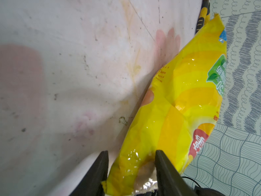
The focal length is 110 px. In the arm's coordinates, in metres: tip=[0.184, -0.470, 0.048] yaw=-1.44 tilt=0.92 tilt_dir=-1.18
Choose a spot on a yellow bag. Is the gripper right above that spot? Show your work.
Yellow bag: at (181, 100)
Going straight down, the gripper lands at: (132, 157)
Error right in the picture ≈ 0.059 m
Error up in the picture ≈ 0.036 m
Picture right, in the arm's axes = (cos(yaw), sin(yaw)) = (cos(-1.44), sin(-1.44)) = (0.130, -0.991)
Picture up, in the arm's axes = (-sin(yaw), cos(yaw)) = (0.991, 0.130)
Move = error right × picture right + error up × picture up = 0.059 × (0.130, -0.991) + 0.036 × (0.991, 0.130) = (0.043, -0.054) m
Target = tip + move = (0.184, -0.470) + (0.043, -0.054) = (0.227, -0.524) m
Distance to move = √(0.043² + (-0.054)²) = 0.069 m
Lined up (within 0.02 m)? 0.069 ≥ 0.02, so no
